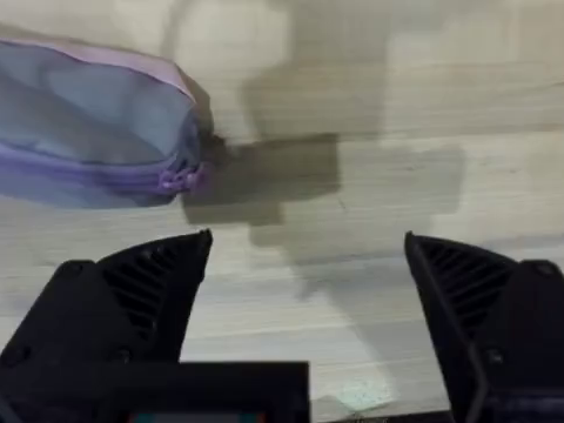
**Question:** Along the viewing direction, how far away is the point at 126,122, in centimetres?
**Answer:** 21.1 centimetres.

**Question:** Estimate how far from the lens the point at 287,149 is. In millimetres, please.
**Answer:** 279 millimetres.

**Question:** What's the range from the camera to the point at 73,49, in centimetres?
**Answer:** 24.3 centimetres.

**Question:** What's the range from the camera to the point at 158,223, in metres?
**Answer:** 0.295 metres.

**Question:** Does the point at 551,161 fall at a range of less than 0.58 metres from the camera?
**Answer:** Yes.

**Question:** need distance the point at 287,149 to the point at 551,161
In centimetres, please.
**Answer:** 18.5 centimetres.

